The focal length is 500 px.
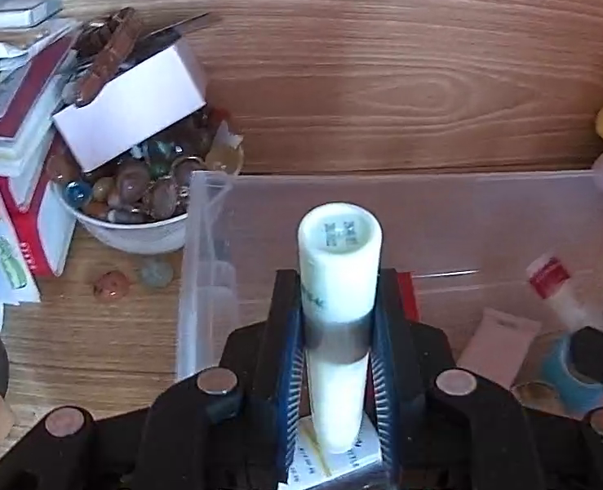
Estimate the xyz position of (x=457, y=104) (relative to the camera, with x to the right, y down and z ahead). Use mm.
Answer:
(110, -98, 331)

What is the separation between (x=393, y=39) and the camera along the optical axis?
0.292m

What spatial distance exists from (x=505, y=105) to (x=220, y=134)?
0.689 ft

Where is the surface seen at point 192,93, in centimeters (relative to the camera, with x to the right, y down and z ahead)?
(-5.3, -7.1, 22.7)

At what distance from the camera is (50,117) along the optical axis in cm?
22.6

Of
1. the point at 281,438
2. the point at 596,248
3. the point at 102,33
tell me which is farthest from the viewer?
the point at 596,248

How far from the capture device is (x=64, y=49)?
231 millimetres

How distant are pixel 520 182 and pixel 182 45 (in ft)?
0.613

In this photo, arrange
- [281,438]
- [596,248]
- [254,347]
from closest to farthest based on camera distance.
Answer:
[281,438], [254,347], [596,248]

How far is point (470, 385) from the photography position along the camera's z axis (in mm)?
80

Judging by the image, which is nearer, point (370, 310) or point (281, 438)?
point (281, 438)

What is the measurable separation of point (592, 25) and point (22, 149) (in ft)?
1.216

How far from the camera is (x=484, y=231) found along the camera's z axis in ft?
0.868

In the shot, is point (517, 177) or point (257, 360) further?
point (517, 177)

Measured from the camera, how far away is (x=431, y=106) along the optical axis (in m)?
0.330

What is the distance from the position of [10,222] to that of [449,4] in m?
0.283

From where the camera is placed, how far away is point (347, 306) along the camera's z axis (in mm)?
104

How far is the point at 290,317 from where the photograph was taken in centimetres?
10.2

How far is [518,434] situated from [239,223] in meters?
0.190

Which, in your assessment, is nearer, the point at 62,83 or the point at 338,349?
the point at 338,349

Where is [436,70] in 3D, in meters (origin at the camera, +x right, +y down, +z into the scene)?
(0.090, -0.115, 0.311)

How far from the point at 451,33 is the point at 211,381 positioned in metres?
0.285

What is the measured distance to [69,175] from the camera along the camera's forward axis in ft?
0.793
